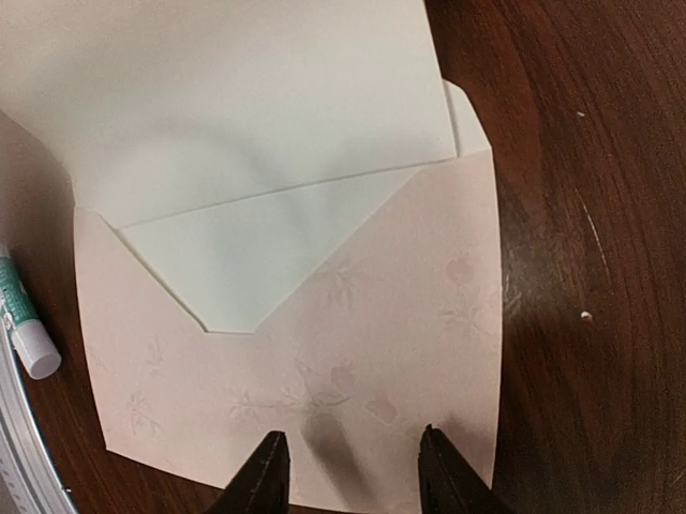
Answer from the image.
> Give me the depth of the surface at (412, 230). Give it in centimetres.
approximately 9.5 centimetres
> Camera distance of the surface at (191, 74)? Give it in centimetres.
approximately 11.3 centimetres
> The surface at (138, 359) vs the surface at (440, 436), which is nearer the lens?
the surface at (440, 436)
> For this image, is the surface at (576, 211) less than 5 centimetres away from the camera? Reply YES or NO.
NO
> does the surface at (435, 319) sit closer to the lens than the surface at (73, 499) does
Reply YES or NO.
YES
